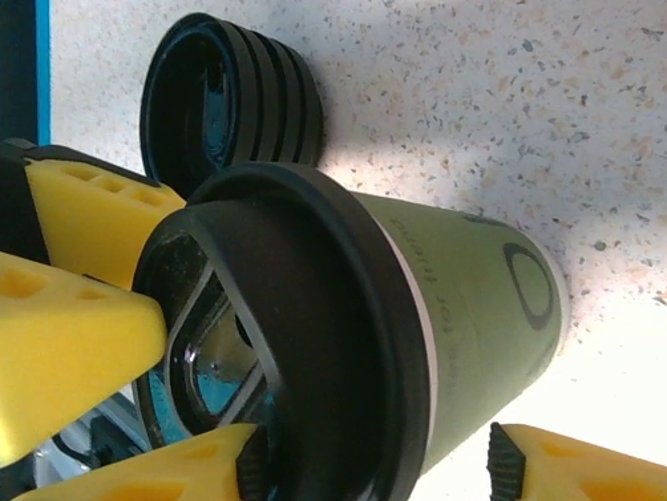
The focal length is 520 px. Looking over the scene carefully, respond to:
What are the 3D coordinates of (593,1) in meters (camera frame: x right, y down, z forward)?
(0.084, -0.080, 0.162)

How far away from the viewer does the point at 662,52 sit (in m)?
0.148

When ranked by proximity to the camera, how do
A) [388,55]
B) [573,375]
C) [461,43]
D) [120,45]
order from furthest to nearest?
[120,45] > [388,55] > [461,43] > [573,375]

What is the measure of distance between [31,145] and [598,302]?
0.632 feet

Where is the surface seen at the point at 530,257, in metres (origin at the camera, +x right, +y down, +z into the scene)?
(0.061, 0.002, 0.157)

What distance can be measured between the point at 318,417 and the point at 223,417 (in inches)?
1.19

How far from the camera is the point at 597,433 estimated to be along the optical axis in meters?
0.167

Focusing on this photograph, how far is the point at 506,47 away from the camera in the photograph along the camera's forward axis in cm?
18.5

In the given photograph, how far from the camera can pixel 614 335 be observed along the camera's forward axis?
0.162 m

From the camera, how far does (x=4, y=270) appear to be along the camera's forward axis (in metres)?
0.112

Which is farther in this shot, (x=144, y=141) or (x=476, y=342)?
(x=144, y=141)

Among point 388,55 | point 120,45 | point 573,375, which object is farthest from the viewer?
point 120,45

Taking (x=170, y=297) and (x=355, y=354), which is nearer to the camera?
(x=355, y=354)

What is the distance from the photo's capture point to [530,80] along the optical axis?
17.9 cm

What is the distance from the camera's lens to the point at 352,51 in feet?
0.789

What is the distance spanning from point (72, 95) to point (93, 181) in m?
0.398

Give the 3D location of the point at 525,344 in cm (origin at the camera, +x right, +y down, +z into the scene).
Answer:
(5.2, 2.6, 13.8)

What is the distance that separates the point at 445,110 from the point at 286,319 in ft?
0.470

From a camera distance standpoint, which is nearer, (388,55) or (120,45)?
(388,55)

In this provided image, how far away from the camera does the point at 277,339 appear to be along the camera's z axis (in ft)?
0.288

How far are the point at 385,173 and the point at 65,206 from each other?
4.94 inches

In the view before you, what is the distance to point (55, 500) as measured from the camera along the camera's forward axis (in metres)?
0.067

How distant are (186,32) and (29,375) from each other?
0.181m
